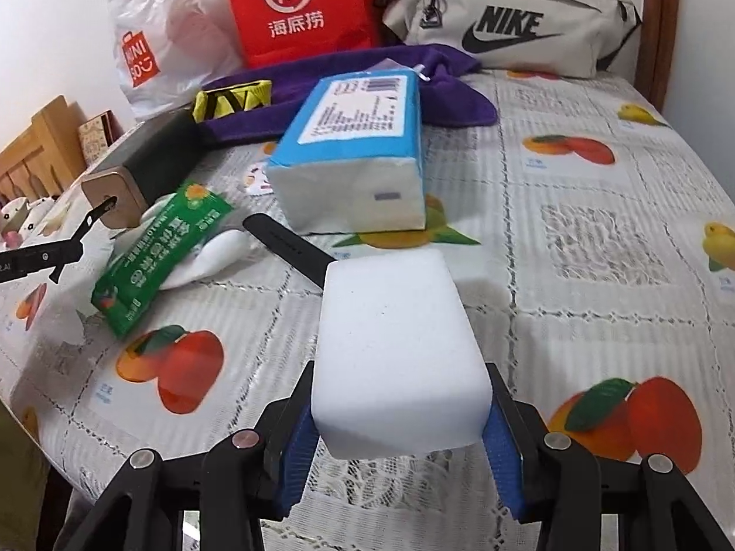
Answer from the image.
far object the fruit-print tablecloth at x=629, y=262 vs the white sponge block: The fruit-print tablecloth.
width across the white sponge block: 5 cm.
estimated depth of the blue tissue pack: 19 cm.
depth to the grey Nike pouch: 39 cm.
